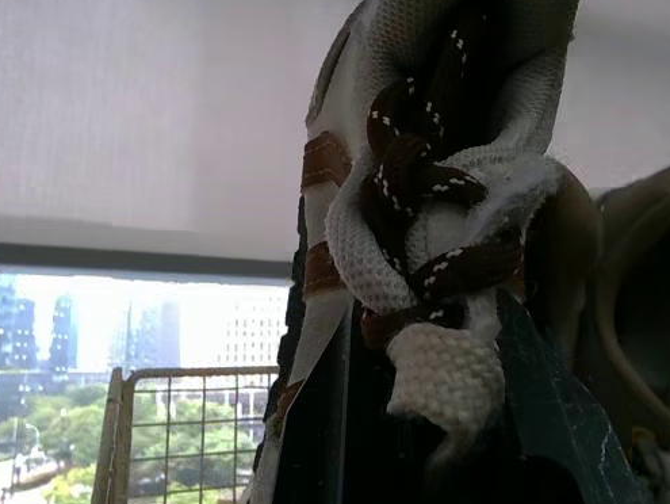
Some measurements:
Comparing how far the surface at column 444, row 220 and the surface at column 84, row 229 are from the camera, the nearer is the surface at column 444, row 220.
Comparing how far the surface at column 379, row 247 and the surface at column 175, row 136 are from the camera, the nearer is the surface at column 379, row 247.
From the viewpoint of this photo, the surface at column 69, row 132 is 732 millimetres away.
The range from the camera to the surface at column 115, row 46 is 753 millimetres.
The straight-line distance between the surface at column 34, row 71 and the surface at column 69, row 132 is 90 millimetres.
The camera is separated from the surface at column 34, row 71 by 726 millimetres.
